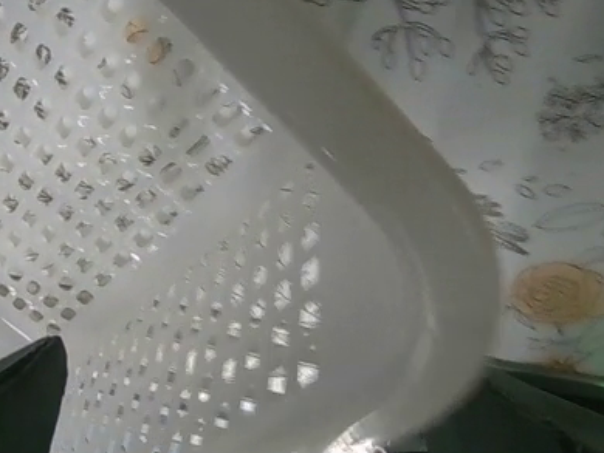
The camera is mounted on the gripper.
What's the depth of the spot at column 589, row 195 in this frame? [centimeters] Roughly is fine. It's 19 cm away.
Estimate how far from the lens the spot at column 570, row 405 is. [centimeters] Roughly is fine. Its depth is about 9 cm.
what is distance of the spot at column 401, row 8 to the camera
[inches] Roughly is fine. About 7 in.
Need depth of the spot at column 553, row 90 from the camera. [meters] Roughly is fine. 0.18 m, roughly.
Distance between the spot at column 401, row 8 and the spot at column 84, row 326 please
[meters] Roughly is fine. Looks like 0.19 m.
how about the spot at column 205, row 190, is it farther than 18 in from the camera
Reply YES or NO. NO
